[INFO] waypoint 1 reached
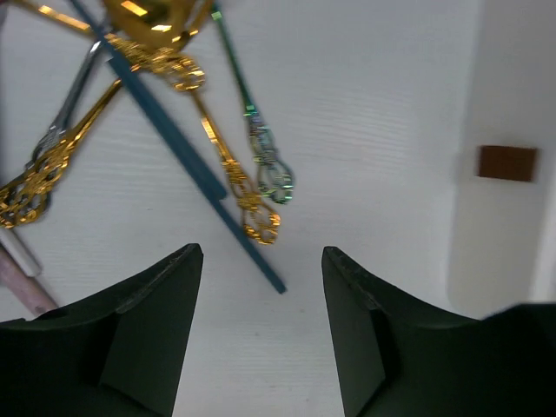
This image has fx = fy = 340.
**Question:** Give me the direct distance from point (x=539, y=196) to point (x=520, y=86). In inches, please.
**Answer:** It comes to 2.7 inches.

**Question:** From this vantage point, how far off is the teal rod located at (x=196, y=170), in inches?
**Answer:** 8.6 inches from the camera.

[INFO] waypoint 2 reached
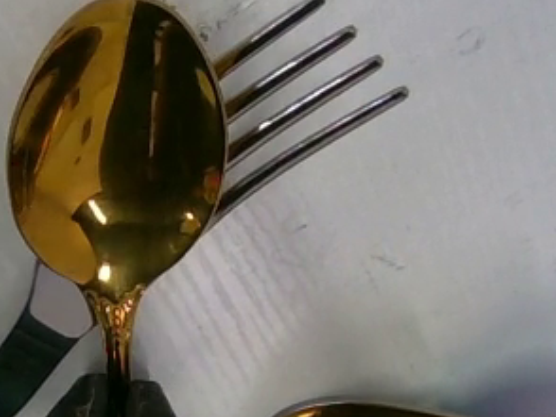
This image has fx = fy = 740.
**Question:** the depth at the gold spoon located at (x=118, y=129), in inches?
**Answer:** 4.2 inches or so.

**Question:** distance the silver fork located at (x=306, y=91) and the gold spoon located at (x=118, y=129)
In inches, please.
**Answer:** Close to 1.5 inches.

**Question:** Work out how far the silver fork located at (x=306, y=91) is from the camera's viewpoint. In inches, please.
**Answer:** The silver fork located at (x=306, y=91) sits about 5.2 inches away.

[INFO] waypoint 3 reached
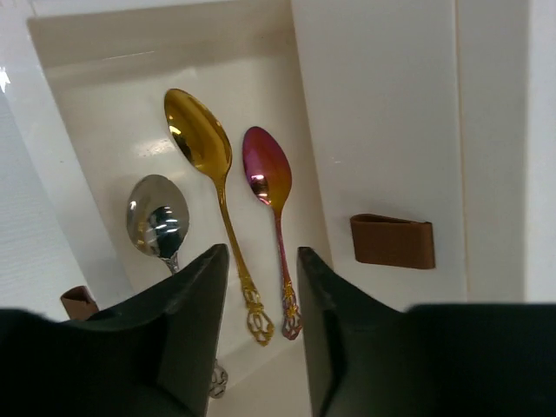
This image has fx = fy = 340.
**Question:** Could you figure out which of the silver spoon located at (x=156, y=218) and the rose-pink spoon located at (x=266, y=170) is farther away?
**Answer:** the rose-pink spoon

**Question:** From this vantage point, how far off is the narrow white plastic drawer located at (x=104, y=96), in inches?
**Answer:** Roughly 7.0 inches from the viewpoint.

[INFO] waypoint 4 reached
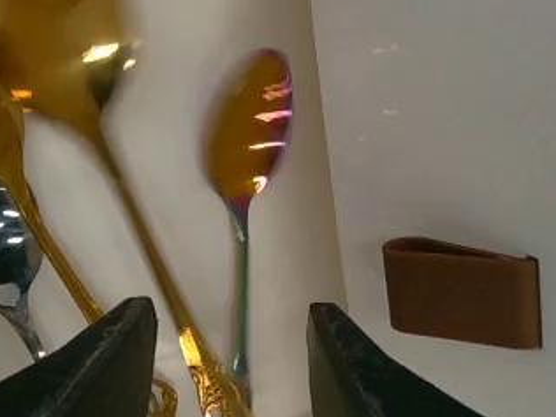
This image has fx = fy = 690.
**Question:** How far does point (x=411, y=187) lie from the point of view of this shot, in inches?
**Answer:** That's 7.0 inches.

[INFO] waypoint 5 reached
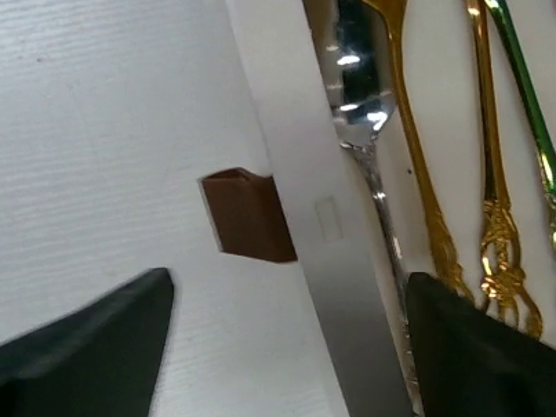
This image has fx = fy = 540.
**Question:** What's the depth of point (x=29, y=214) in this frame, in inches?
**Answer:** Close to 9.3 inches.

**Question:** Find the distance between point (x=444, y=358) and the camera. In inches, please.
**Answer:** Roughly 4.0 inches.

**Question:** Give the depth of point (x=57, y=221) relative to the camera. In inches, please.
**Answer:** Around 9.4 inches.

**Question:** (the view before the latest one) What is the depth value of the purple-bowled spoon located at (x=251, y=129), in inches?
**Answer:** 9.5 inches.

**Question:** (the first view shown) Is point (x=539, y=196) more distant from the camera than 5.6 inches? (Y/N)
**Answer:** Y

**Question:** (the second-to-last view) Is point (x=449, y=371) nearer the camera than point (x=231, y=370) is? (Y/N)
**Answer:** Y

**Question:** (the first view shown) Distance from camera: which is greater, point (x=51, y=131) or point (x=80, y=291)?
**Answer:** The farther one is point (x=80, y=291).

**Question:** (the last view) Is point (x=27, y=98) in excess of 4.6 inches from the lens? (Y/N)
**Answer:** Y

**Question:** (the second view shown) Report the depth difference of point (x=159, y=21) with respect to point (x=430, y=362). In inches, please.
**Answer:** -2.3 inches.

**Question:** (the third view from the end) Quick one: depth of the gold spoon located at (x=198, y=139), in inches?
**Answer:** Its depth is about 8.0 inches.

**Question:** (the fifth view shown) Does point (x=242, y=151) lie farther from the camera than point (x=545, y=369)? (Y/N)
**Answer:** Y

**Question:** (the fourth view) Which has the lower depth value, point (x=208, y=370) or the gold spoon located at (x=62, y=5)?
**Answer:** Pretty sure it's the gold spoon located at (x=62, y=5).

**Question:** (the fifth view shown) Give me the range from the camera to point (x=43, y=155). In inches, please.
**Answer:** The depth is 9.2 inches.

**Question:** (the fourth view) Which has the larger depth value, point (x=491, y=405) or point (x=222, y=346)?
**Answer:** Point (x=222, y=346) sits farther back.

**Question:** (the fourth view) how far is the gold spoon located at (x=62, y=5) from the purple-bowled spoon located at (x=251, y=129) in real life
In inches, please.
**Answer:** Looks like 2.9 inches.

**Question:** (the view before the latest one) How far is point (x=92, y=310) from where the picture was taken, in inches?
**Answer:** 8.8 inches from the camera.

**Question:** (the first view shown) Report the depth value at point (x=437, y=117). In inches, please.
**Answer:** 9.5 inches.

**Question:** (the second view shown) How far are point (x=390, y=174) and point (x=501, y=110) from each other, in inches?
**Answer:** 0.9 inches

